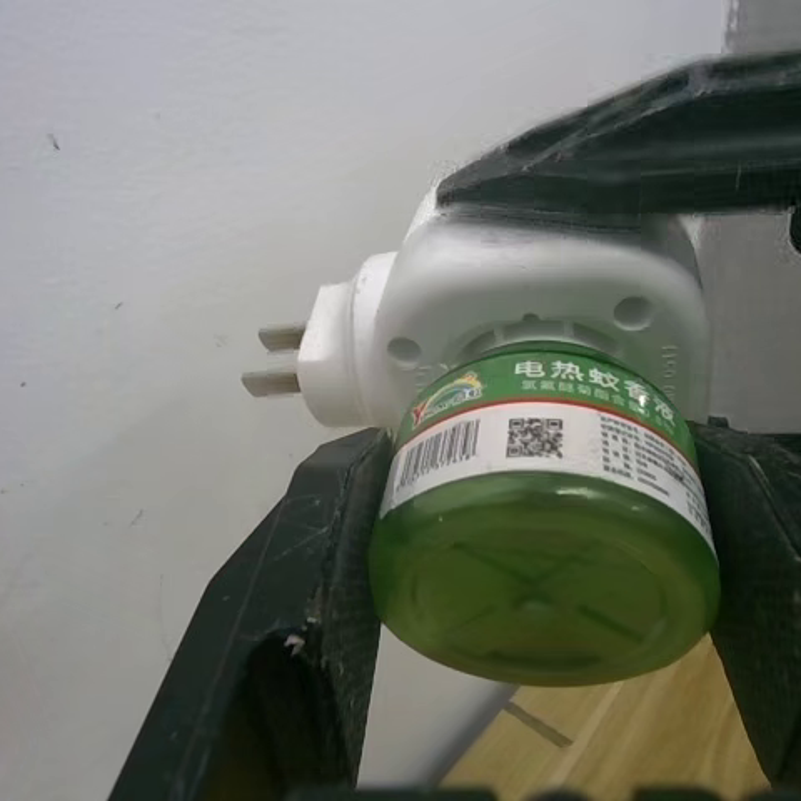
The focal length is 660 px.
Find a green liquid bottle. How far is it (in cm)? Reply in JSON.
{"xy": [546, 538], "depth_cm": 6.8}
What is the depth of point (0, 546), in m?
0.198
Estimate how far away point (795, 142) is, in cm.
8.1
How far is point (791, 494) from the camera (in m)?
0.071
